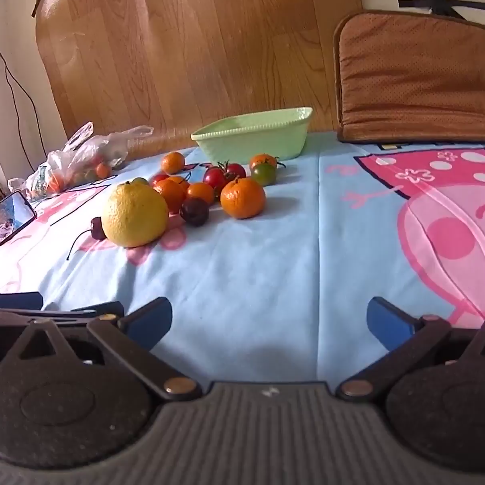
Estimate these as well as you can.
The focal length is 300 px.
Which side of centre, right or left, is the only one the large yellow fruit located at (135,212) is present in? Left
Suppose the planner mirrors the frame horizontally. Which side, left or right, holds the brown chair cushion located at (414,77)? Left
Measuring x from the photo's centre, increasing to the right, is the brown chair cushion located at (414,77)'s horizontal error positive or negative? Positive
